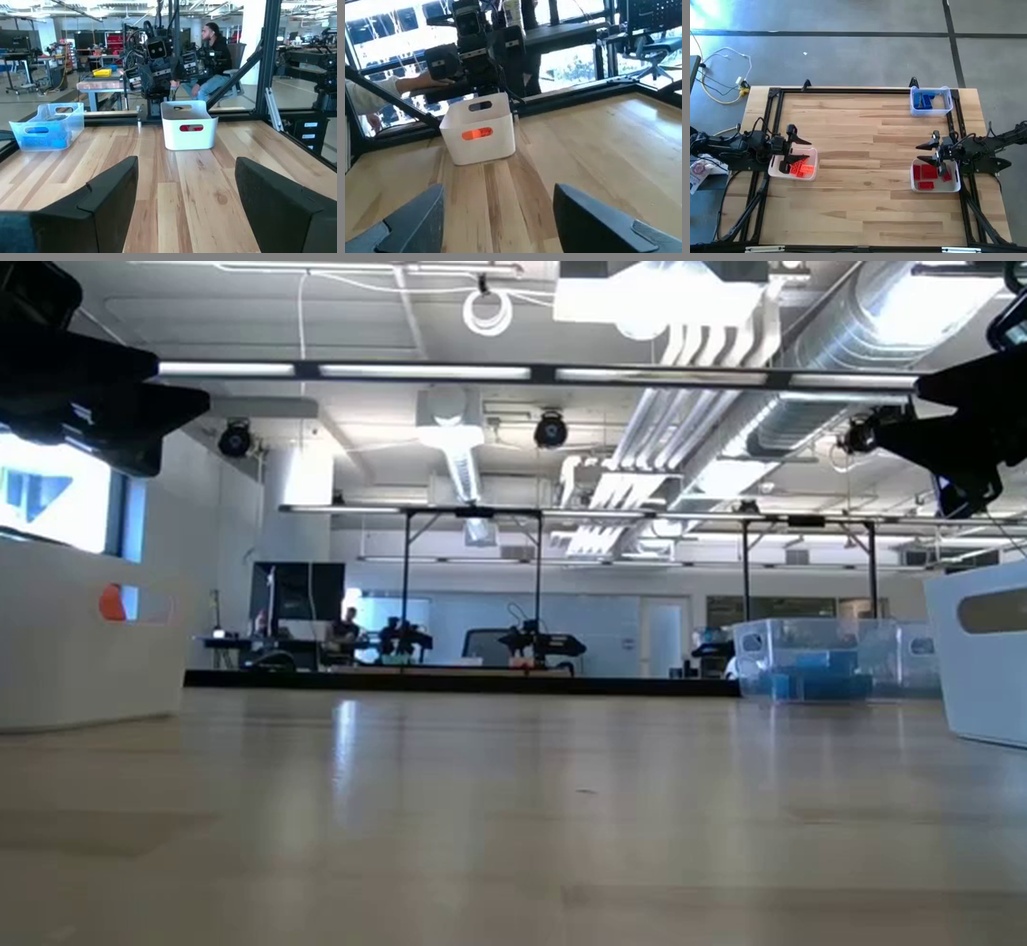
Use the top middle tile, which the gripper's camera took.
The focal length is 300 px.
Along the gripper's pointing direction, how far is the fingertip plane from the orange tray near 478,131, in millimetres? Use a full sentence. For the fingertips to be even with the orange tray near 478,131, the arm must advance 422 millimetres.
